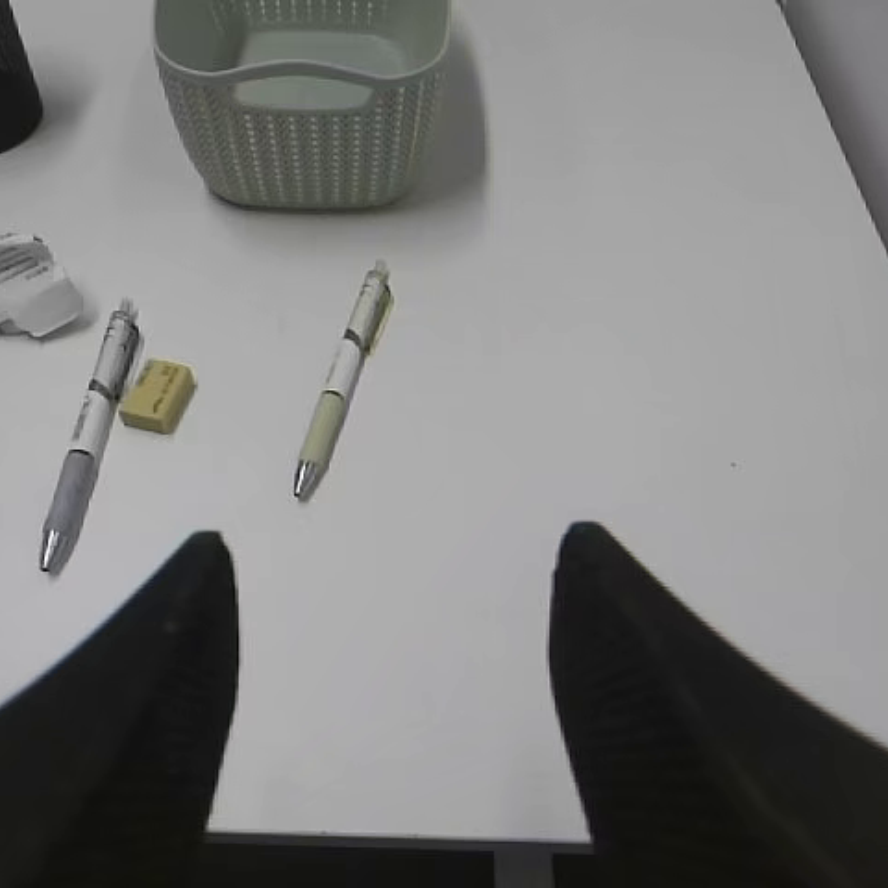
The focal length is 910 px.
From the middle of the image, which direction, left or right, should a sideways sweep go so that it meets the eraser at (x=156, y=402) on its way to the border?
Left
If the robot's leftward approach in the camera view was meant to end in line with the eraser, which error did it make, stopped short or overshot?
Stopped short
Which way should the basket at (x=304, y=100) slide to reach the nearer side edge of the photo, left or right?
Left
